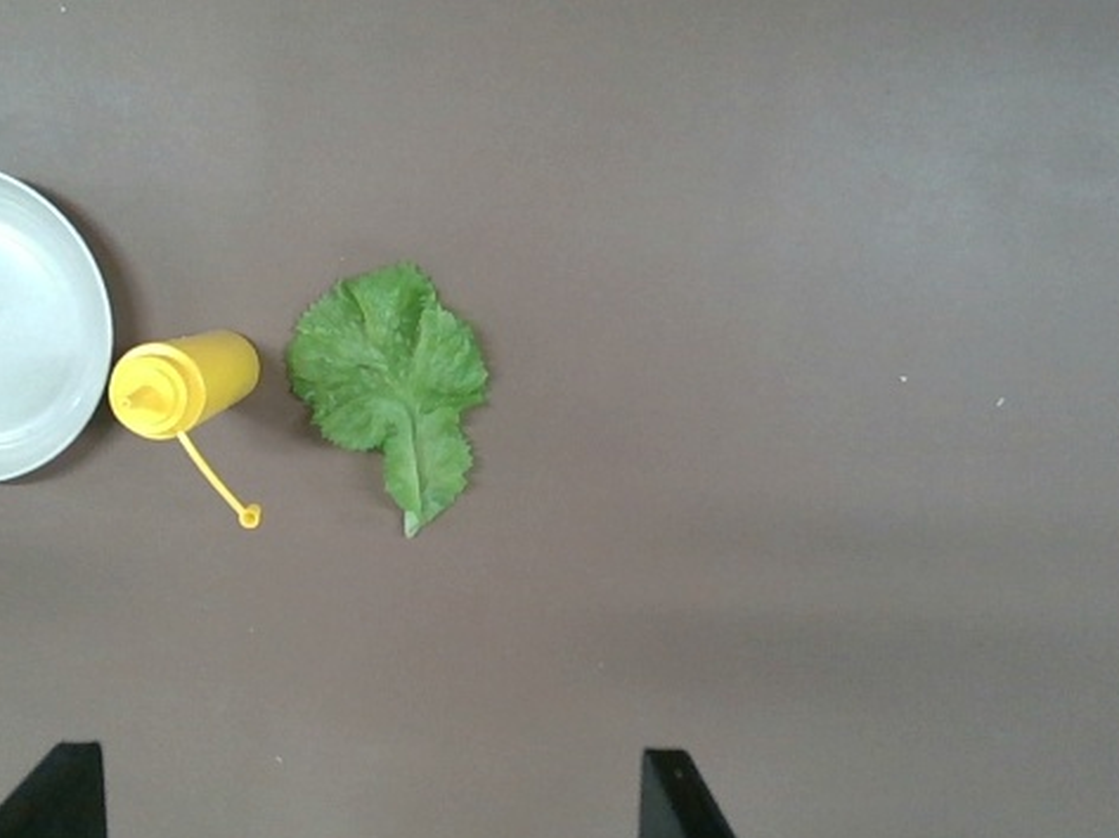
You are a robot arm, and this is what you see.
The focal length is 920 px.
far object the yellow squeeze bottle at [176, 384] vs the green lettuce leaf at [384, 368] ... The green lettuce leaf
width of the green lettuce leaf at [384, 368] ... 14.1 centimetres
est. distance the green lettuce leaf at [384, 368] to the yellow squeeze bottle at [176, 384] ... 16.2 centimetres
